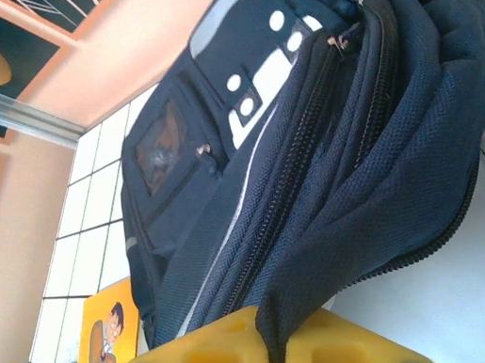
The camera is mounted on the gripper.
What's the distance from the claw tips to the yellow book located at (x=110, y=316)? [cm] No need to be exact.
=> 39 cm
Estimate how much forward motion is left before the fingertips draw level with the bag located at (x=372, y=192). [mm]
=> 21 mm
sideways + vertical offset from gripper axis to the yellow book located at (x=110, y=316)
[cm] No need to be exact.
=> left: 18 cm; down: 24 cm
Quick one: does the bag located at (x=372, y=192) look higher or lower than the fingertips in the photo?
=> higher
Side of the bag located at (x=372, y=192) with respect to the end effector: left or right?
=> right
